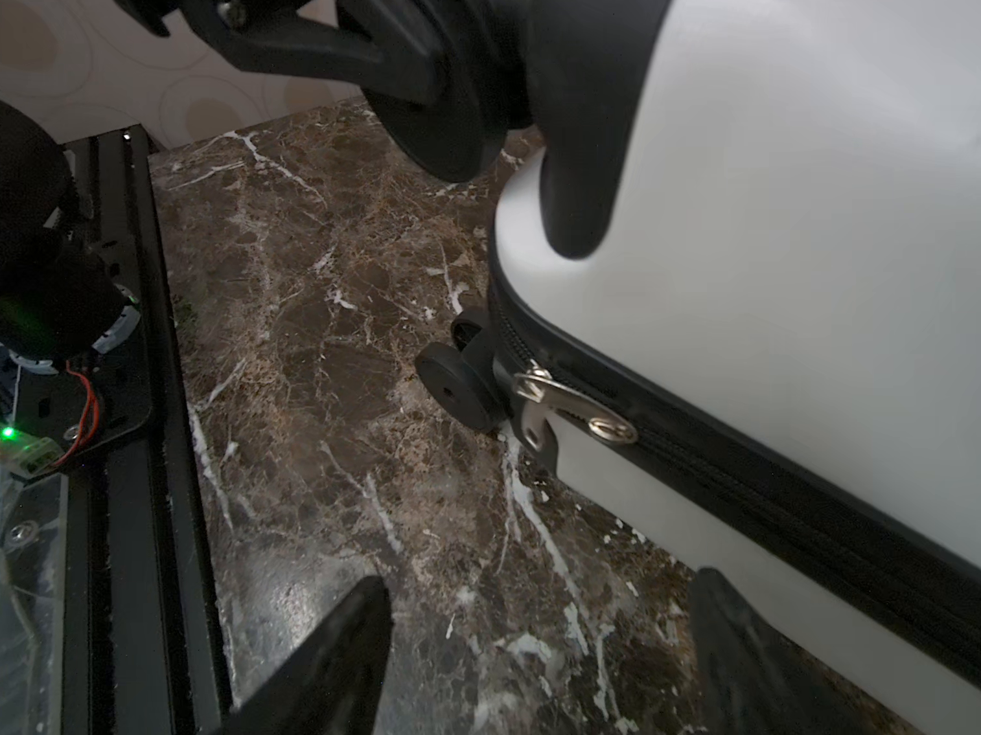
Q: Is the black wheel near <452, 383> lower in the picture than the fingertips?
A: no
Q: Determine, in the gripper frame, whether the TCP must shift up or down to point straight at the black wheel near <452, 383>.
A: down
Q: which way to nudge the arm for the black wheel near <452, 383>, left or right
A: left
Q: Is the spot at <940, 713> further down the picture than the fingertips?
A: yes
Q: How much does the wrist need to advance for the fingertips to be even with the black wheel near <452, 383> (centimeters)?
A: 13.6cm
